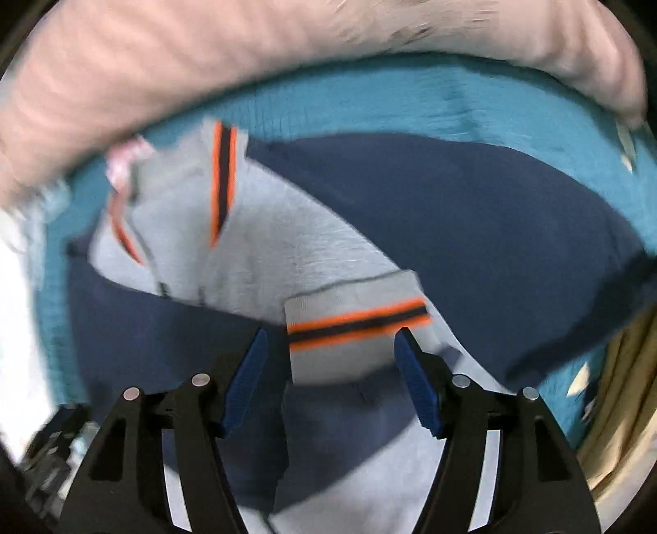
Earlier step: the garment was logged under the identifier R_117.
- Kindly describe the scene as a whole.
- A grey and navy garment with orange and black striped trim lies on a teal fabric, with a rolled or bunched pale pink fabric along the top. Tan fabric is visible at the right edge. Two black grippers with blue tips extend into view from the bottom.
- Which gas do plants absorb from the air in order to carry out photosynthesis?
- Carbon dioxide
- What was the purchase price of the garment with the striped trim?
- The photo cannot show its price.
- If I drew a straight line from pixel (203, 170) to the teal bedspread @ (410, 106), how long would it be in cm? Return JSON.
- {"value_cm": 17.0}
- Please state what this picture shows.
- The picture shows a grey and navy garment with orange and black stripes lying on teal fabric, with two black gripper devices in the foreground.
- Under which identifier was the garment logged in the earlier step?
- R_117
